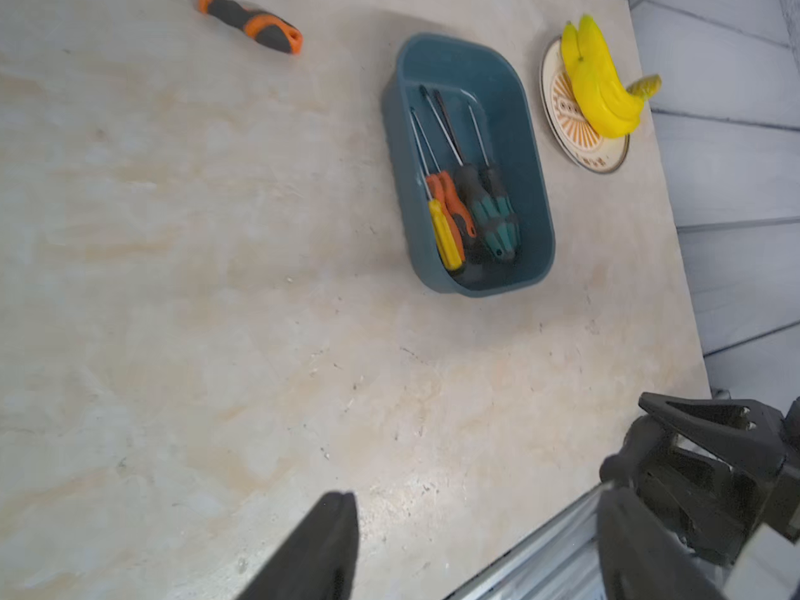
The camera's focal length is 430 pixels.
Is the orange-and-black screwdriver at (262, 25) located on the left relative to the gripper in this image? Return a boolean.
True

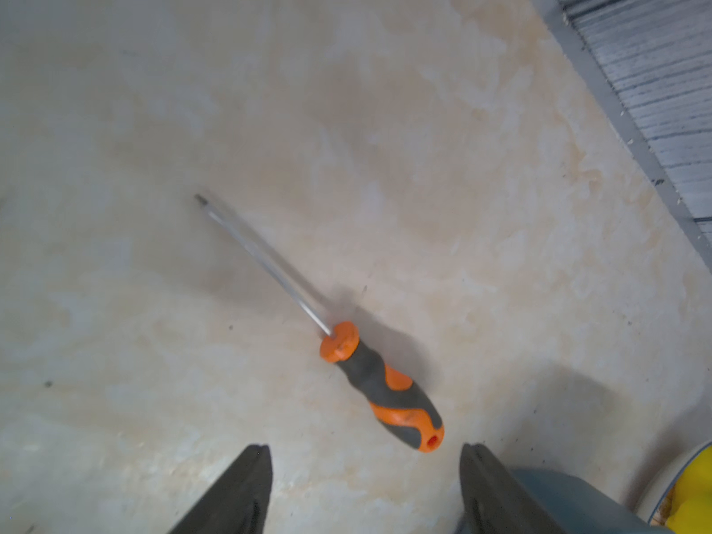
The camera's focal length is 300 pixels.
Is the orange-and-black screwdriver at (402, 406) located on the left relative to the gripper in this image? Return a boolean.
False

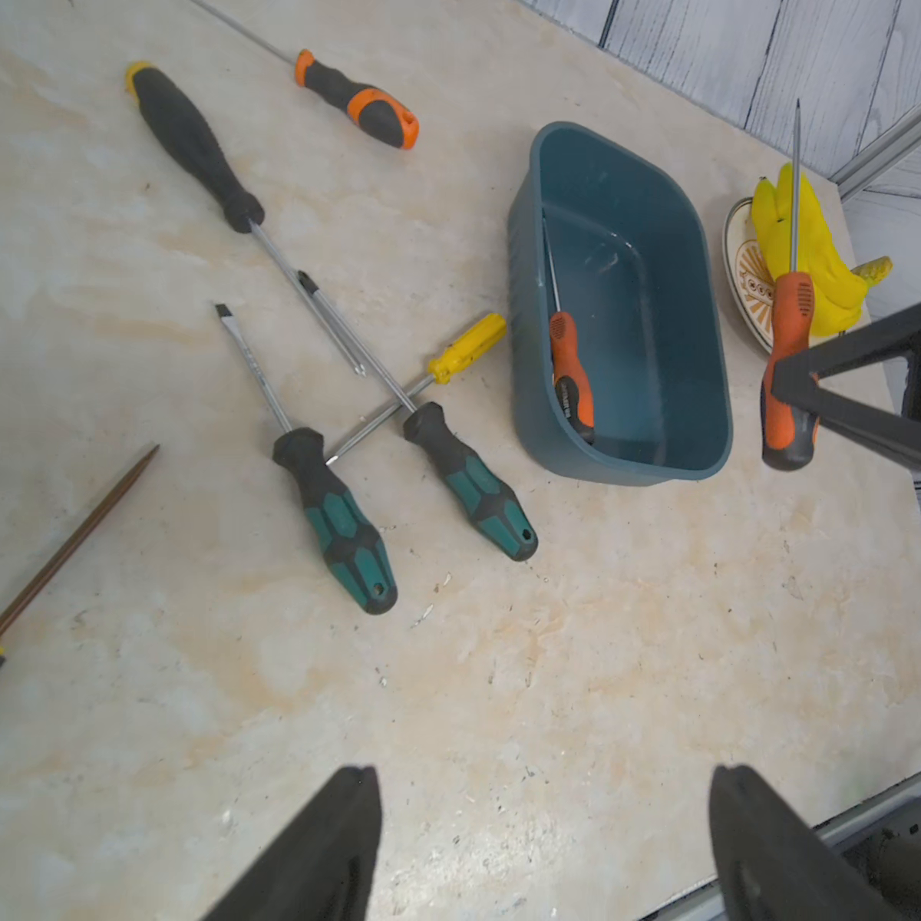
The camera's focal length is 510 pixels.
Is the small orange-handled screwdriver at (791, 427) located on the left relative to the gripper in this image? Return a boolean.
False

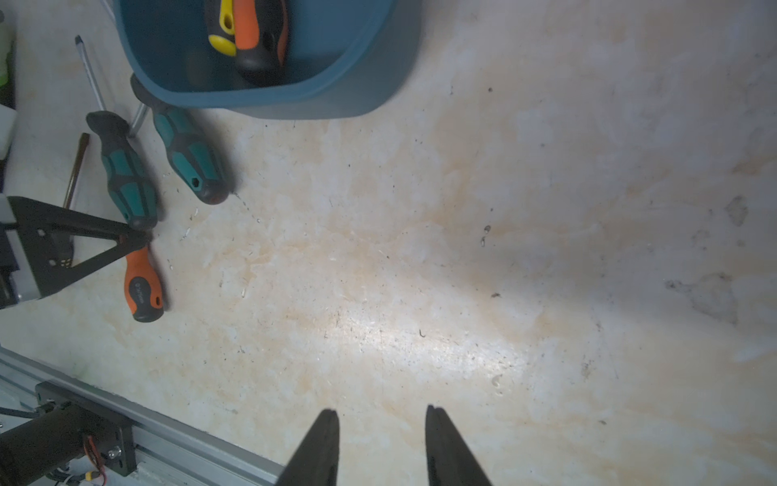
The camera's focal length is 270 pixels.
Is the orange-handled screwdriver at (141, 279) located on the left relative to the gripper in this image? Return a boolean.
True

